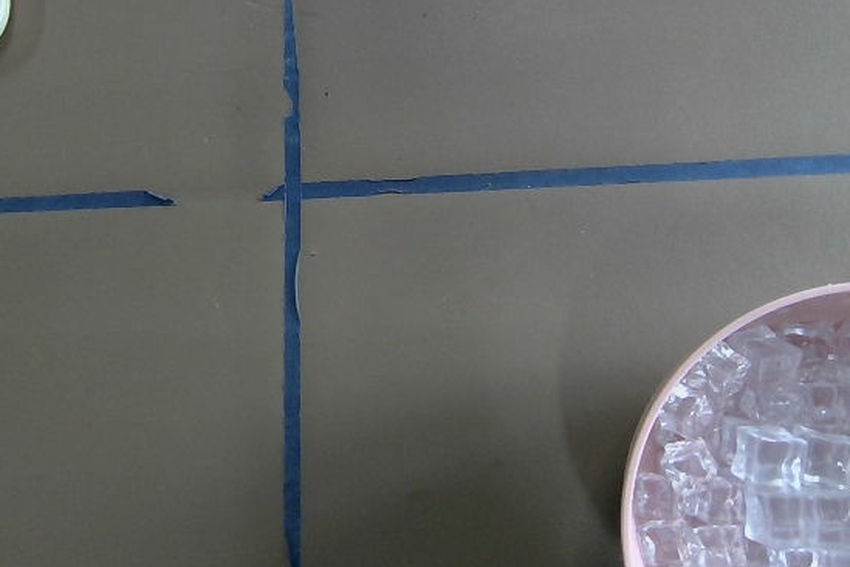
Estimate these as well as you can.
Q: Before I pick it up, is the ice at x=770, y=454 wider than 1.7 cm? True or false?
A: true
